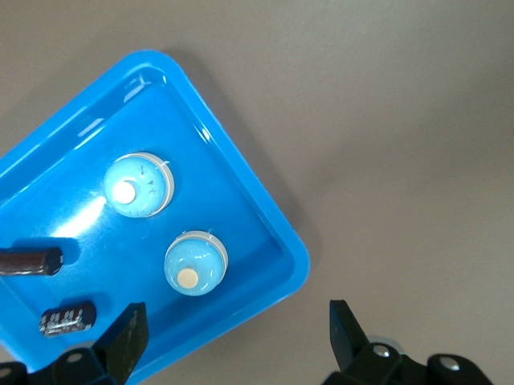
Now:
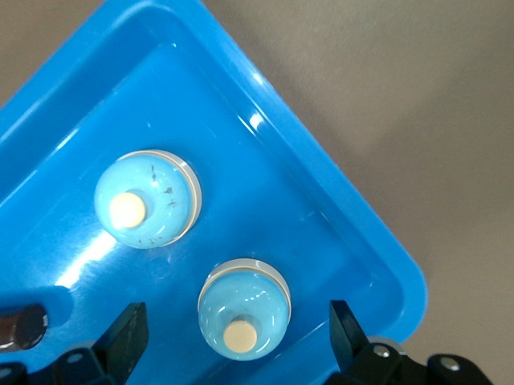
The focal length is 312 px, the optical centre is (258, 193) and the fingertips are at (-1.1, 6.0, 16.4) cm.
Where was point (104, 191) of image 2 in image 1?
[110, 178]
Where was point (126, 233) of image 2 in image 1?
[121, 206]
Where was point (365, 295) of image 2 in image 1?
[275, 265]
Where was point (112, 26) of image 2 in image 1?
[122, 78]
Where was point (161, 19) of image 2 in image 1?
[154, 74]
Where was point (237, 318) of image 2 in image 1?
[187, 267]
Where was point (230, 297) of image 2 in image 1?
[186, 253]
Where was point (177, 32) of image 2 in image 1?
[166, 83]
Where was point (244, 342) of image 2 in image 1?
[189, 281]
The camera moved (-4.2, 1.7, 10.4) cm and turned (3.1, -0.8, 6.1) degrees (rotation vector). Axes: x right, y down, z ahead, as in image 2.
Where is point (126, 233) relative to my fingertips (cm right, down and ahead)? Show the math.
Same point in image 1: (121, 206)
Lens distortion: small
Corrected for the turn = (121, 206) rotated by (-3.1, 0.8, -6.1) degrees = (129, 237)
Disparity in y = 237 - 233 = 4 px, too small to triangulate
Estimated depth: about 17.6 cm
Right of the camera = (x - centre x) * depth / focal length = (126 - 258) * 17.6 / 312 = -7.4 cm
Down from the camera = (y - centre y) * depth / focal length = (233 - 193) * 17.6 / 312 = 2.3 cm
From the fingertips = (right, down, depth) - fingertips = (-7.4, 2.3, 17.6) - (-1.1, 6.0, 16.4) = (-6.3, -3.7, 1.2) cm
Between the fingers? no
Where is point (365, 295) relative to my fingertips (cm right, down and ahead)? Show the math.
Same point in image 1: (275, 265)
Lens distortion: small
Corrected for the turn = (275, 265) rotated by (-3.1, 0.8, -6.1) degrees = (288, 281)
Disparity in x = 288 - 365 = -77 px
Pixels from centre = 288 - 258 = 30 px
Depth = (focal length * move right - pixels from centre * move ahead) / disparity = (312 * (-4.2) - 30 * 10.4) / (-77) = (-1310.4 - 312) / (-77) = -1622.4 / (-77) = 21.1 cm
Right of the camera = (x - centre x) * depth / focal length = (365 - 258) * 21.1 / 312 = 7.2 cm
Down from the camera = (y - centre y) * depth / focal length = (295 - 193) * 21.1 / 312 = 6.9 cm
From the fingertips = (right, down, depth) - fingertips = (7.2, 6.9, 21.1) - (-1.1, 6.0, 16.4) = (8.3, 0.9, 4.7) cm
Between the fingers? no
